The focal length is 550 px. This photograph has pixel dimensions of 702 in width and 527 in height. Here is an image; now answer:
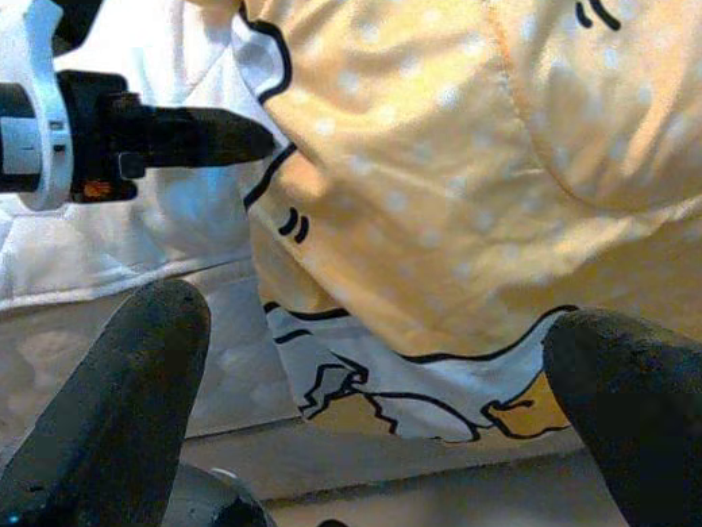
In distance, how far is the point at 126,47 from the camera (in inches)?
15.05

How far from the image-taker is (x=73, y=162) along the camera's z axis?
242 millimetres

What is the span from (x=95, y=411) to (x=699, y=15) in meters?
0.309

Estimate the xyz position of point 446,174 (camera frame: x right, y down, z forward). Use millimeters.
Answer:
(46, -43, 269)

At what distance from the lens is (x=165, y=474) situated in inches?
3.03

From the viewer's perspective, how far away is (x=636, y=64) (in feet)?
0.852

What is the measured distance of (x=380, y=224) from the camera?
0.296 m

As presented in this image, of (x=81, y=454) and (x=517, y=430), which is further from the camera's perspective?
(x=517, y=430)

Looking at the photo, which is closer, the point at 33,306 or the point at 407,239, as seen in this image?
the point at 407,239

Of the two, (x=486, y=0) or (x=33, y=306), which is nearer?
(x=486, y=0)

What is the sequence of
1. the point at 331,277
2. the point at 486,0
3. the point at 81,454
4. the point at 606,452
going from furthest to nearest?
the point at 331,277, the point at 486,0, the point at 606,452, the point at 81,454

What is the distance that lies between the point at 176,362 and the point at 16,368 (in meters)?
0.440

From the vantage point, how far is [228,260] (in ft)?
1.164

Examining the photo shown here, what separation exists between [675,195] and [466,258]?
0.112m

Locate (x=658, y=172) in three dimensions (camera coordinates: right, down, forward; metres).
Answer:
(0.152, -0.045, 0.274)

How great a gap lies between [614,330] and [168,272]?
0.312m

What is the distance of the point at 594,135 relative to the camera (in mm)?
264

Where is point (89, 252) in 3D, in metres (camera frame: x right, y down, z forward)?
(-0.169, -0.007, 0.348)

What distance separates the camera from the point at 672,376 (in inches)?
2.82

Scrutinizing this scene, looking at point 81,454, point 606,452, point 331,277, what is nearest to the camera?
point 81,454

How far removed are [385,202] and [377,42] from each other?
7.7cm

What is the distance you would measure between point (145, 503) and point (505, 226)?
23.5 centimetres

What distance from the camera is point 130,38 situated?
0.386 m
